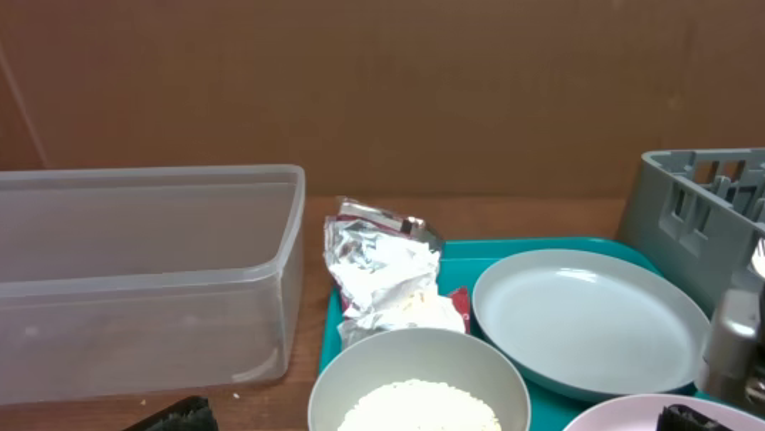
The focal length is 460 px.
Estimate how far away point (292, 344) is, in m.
0.351
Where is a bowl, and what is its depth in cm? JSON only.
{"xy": [425, 354], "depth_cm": 30.3}
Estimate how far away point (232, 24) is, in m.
0.521
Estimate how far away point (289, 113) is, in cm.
57.0
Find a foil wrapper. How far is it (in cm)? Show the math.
Location: (383, 247)
Edge pixels: (334, 279), (439, 257)
Size in the image = √((439 − 334)² + (279 − 257)²) = 107 px
Actual size ≈ 8.7 cm
Depth = focal length × actual size ÷ size in the image = 460 × 8.7 ÷ 107 = 37.4 cm
